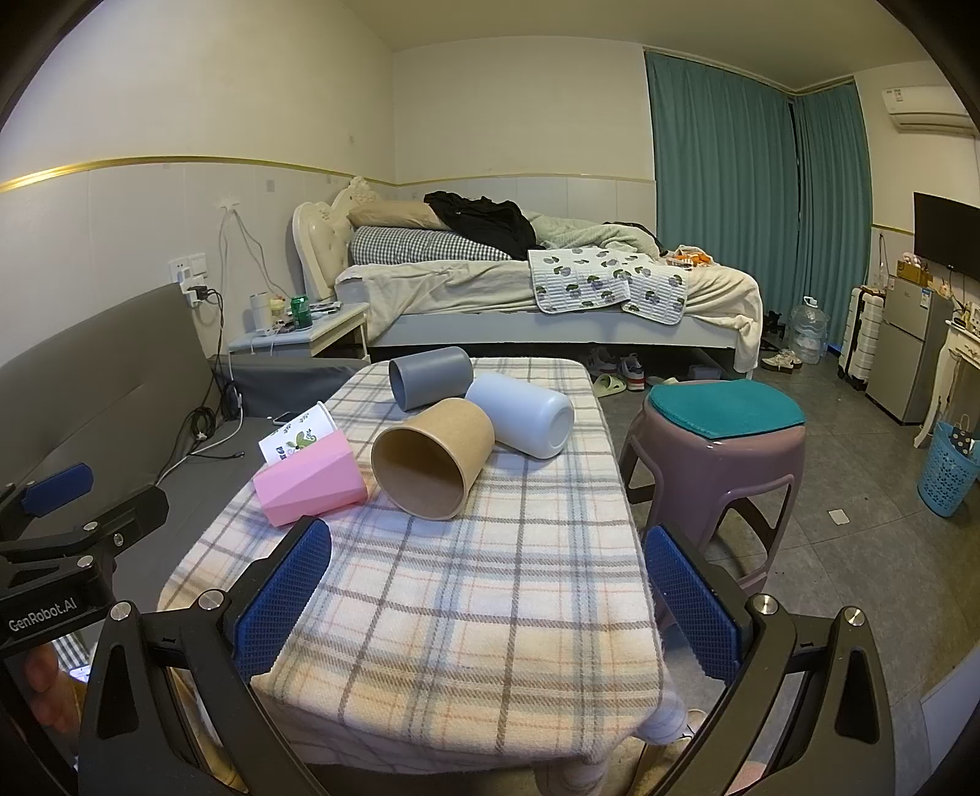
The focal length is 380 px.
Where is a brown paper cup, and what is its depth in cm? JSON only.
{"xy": [427, 463], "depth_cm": 36.6}
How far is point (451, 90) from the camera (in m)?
2.156
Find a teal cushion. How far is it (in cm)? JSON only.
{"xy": [716, 410], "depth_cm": 53.2}
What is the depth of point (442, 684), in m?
0.176
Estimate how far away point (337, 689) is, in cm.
16.7
